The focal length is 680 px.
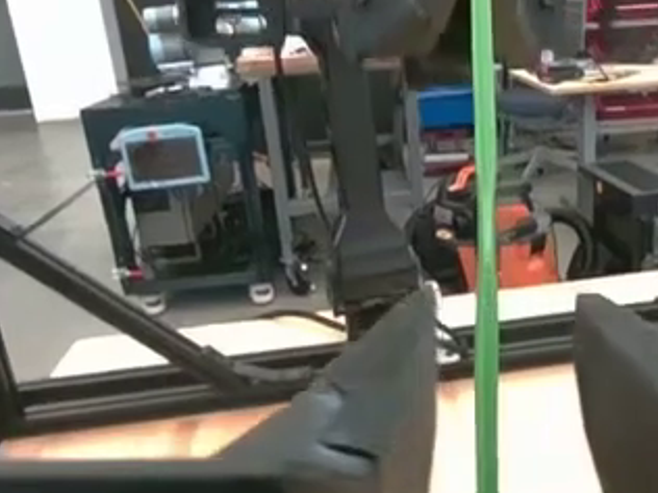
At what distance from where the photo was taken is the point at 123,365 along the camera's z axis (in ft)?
2.52

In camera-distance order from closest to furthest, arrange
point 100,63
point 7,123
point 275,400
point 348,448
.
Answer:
point 348,448 < point 275,400 < point 100,63 < point 7,123

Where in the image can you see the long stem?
(484,244)

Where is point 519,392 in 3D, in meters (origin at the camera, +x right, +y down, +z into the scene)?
(0.182, 0.139, 0.628)

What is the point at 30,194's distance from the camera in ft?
15.00

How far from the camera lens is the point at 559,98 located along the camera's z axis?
10.268 ft

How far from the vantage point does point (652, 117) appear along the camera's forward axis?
3296 millimetres

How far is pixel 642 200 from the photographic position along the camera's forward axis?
6.660 ft

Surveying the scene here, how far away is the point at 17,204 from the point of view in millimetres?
4417

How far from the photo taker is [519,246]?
2.06 metres

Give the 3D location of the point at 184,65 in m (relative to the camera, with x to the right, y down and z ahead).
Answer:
(-0.533, -0.688, 2.625)

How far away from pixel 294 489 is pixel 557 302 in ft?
2.53

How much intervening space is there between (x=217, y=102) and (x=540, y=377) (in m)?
2.12

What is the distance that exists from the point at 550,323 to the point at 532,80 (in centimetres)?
251.8

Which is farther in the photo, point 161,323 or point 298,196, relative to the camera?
point 298,196

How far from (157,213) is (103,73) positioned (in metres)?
2.76

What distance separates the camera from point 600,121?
10.923ft

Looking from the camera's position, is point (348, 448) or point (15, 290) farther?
point (15, 290)
